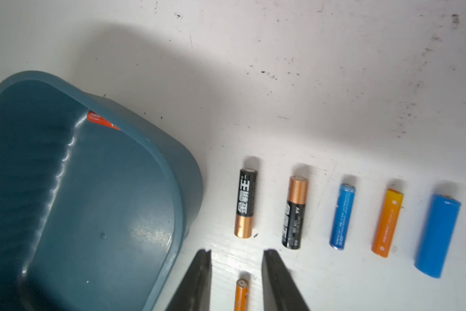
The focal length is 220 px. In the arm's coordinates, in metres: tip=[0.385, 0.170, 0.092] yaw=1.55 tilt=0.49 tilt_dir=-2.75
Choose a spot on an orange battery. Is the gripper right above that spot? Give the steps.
Orange battery: pixel (390, 210)
Spot straight below the gripper: (252, 206)
Error right in the picture: about 0.094 m
Error up in the picture: about 0.003 m
Picture right, in the arm's axes = (cos(yaw), sin(yaw)) = (cos(1.55), sin(1.55)) = (0.021, 1.000)
Picture up, in the arm's axes = (-sin(yaw), cos(yaw)) = (-1.000, 0.021)
Move = error right * picture right + error up * picture up = 0.094 * (0.021, 1.000) + 0.003 * (-1.000, 0.021) = (-0.001, 0.094) m
Goal = tip + move = (0.385, 0.170) + (-0.001, 0.094) = (0.384, 0.264) m
Length of the move = sqrt((-0.001)^2 + 0.094^2) = 0.094 m
Lined up (within 0.02 m)? 0.094 >= 0.02, so no
